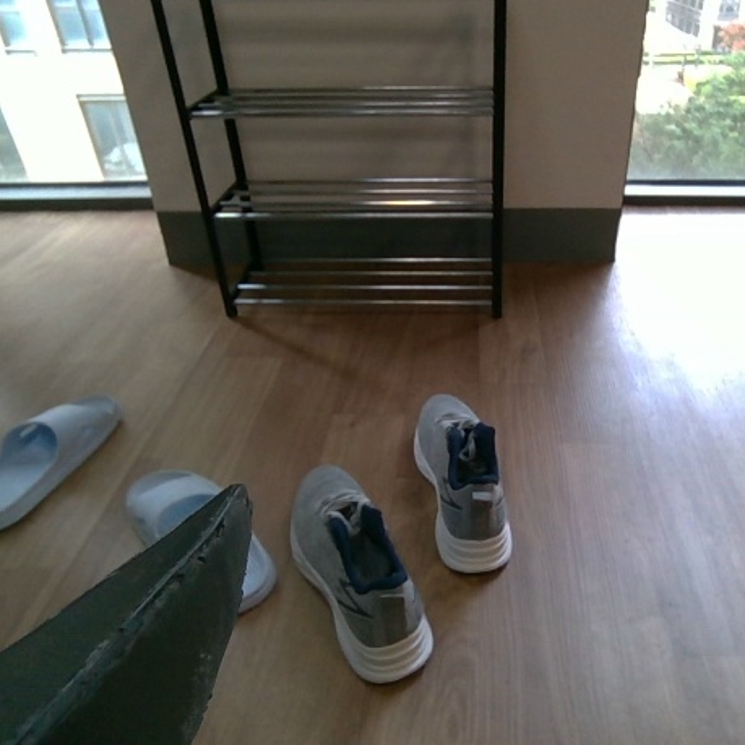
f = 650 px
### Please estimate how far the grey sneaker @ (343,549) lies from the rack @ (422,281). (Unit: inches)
32.4in

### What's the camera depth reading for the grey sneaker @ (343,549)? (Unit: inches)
22.6in

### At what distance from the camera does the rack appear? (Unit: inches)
52.2in

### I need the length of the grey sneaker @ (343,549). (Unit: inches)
8.8in

